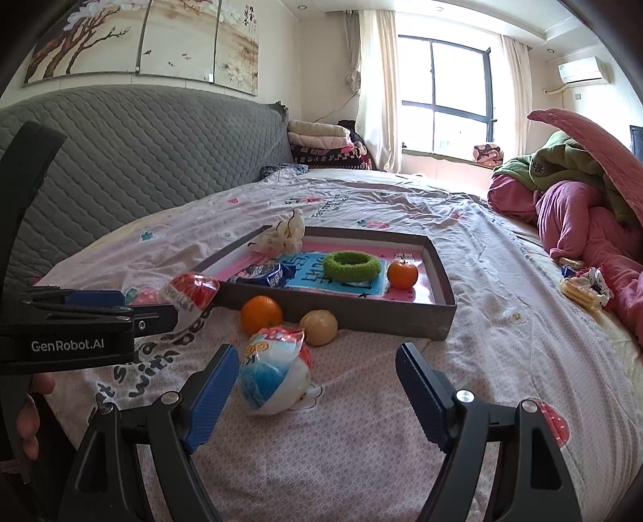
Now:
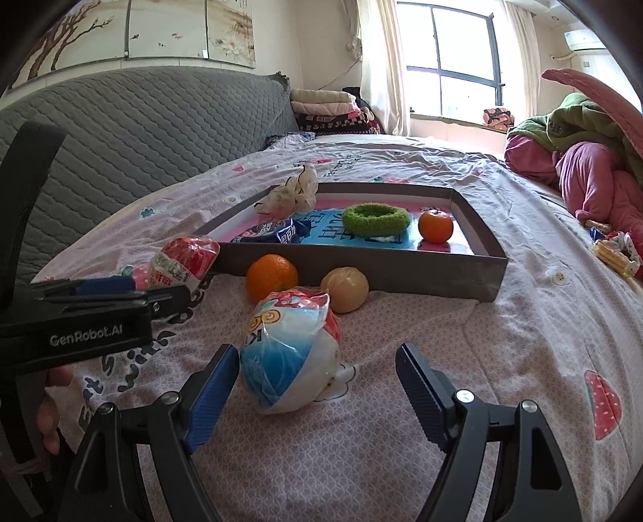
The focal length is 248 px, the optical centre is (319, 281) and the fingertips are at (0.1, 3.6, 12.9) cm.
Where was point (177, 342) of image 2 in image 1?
[181, 360]
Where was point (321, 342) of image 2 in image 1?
[296, 366]
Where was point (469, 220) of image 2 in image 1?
[435, 267]
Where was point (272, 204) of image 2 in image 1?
[263, 246]
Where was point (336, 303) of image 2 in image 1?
[310, 338]
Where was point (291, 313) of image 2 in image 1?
[276, 344]
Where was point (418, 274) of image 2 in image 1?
[379, 318]
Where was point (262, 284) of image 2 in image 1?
[254, 321]
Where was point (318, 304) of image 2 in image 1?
[295, 339]
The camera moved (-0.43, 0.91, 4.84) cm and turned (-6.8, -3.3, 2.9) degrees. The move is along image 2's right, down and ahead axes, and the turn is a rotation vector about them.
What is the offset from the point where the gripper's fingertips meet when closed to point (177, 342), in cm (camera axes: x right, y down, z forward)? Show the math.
In image 1: (181, 360)
Lens distortion: too large to triangulate
Depth ~ 16.2 cm
Right of the camera ~ -10.8 cm
Down from the camera ~ 4.7 cm
Offset = (right, down, depth) - fingertips = (-10.8, 4.7, 16.2) - (0.1, 3.6, 12.9) = (-10.9, 1.1, 3.3) cm
Is that point where the fingertips would close? no
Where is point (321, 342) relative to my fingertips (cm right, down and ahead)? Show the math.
In image 1: (296, 366)
Lens distortion: small
With the camera's turn undone = (296, 366) rotated by (6.8, 3.3, -2.9) degrees = (314, 335)
Shift in x = 314 - 321 = -7 px, too small to triangulate
Depth ~ 10.6 cm
Right of the camera = (x - centre x) * depth / focal length = (321 - 319) * 10.6 / 248 = 0.1 cm
Down from the camera = (y - centre y) * depth / focal length = (342 - 281) * 10.6 / 248 = 2.6 cm
Offset = (right, down, depth) - fingertips = (0.1, 2.6, 10.6) - (0.1, 3.6, 12.9) = (0.0, -1.0, -2.3) cm
Is that point where the fingertips would close? maybe
